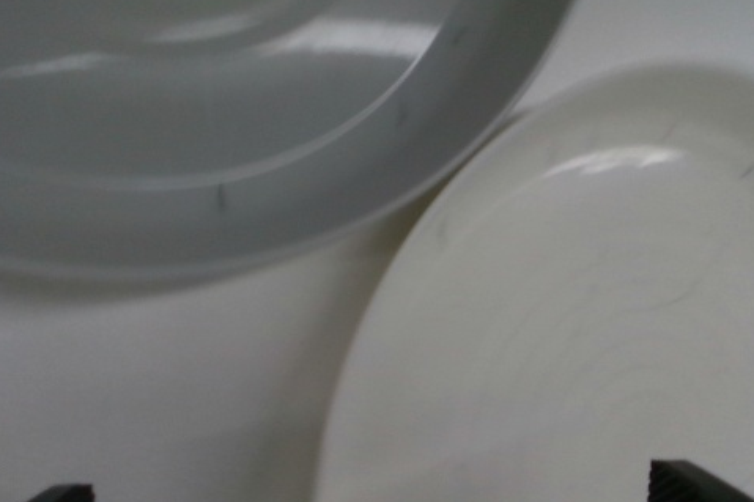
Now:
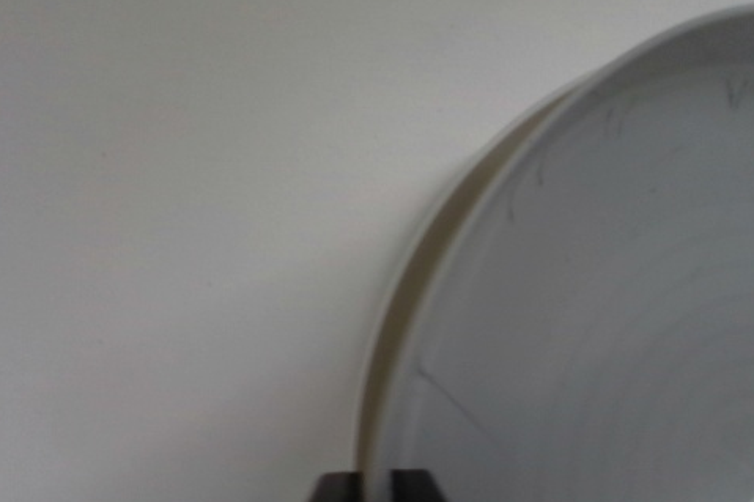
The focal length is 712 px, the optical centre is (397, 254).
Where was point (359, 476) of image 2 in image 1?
on the gripper
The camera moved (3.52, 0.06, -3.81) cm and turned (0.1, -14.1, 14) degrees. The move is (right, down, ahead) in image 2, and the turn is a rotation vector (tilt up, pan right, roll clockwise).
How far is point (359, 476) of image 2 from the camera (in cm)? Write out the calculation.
Match in image 1: it moves with the camera, so can't triangulate
Depth by eye ≈ 9.5 cm
